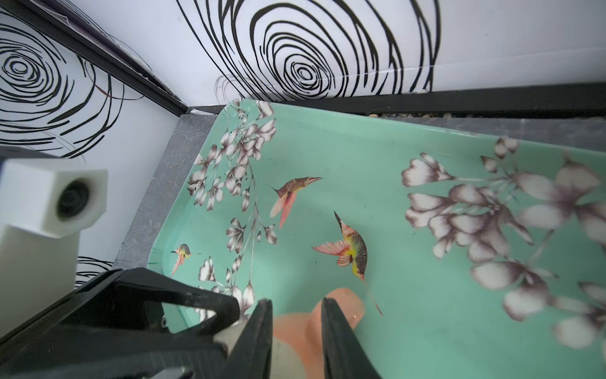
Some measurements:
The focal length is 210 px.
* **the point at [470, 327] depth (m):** 0.129
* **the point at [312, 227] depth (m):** 0.212
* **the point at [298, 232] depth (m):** 0.219
